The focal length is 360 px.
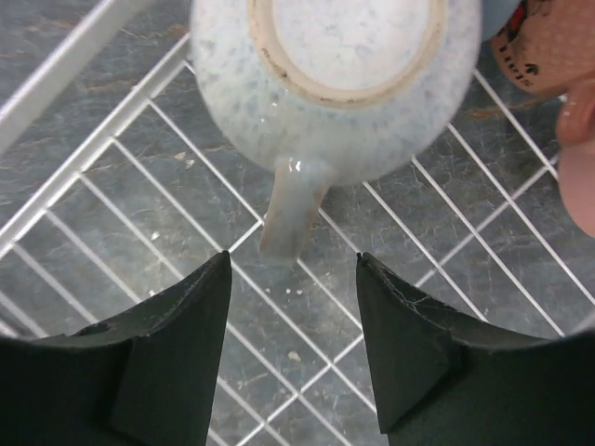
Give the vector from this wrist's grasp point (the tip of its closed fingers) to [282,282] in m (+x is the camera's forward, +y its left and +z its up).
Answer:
(0.091, 0.008, -0.021)

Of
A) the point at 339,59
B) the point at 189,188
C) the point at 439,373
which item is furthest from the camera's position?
the point at 189,188

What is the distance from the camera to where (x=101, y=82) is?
0.220 m

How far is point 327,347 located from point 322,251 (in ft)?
0.219

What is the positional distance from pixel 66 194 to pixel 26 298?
7.5 cm

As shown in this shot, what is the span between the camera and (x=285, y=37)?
0.093 meters

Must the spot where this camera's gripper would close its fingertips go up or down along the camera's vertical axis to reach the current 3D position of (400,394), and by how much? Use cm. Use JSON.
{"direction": "down", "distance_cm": 2.6}

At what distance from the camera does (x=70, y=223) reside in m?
0.231

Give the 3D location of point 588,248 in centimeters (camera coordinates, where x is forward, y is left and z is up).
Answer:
(24.4, -19.8, -1.7)

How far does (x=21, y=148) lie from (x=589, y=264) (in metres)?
0.380

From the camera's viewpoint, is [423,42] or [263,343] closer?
[423,42]

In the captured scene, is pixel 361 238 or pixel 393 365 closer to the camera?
pixel 393 365

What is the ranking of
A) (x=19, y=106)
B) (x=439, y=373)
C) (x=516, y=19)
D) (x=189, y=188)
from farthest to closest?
(x=189, y=188) > (x=516, y=19) > (x=19, y=106) > (x=439, y=373)

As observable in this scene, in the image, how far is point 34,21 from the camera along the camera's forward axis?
8.42 inches

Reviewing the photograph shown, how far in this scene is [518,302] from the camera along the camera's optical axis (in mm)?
248

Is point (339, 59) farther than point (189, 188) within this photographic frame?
No

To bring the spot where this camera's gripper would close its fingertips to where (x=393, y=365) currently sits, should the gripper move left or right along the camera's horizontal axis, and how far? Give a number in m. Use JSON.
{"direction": "right", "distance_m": 0.027}

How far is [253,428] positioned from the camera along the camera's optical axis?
25.5 cm

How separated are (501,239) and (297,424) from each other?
0.624 ft

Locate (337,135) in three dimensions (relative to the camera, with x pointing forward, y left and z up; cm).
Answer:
(10.3, -1.1, 2.5)

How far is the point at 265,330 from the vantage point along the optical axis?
0.802ft

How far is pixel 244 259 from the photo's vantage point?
23.7 cm

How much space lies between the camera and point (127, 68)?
0.219m

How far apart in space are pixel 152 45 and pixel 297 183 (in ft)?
0.551

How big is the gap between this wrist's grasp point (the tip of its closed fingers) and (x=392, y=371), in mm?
63

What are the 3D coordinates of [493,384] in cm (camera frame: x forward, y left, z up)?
(5.2, -2.8, -2.3)

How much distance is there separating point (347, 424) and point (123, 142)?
0.243 m
